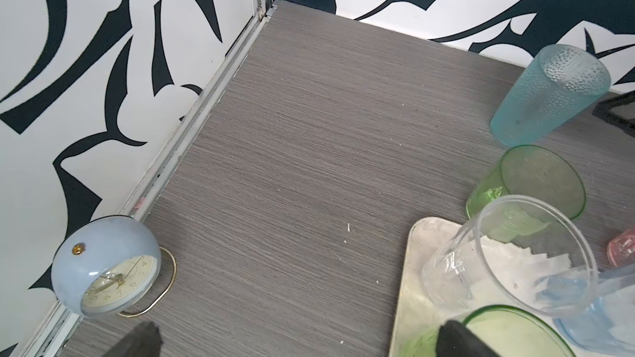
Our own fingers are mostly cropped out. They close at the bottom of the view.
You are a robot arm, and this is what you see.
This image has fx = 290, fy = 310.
Question: Would the small clock at (108,259) remain out ahead of the end effector after it moves 6 centimetres forward? Reply YES or NO.
Answer: YES

Question: Check whether the small clock at (108,259) lies right of the TCP. Reply YES or NO.
Answer: NO

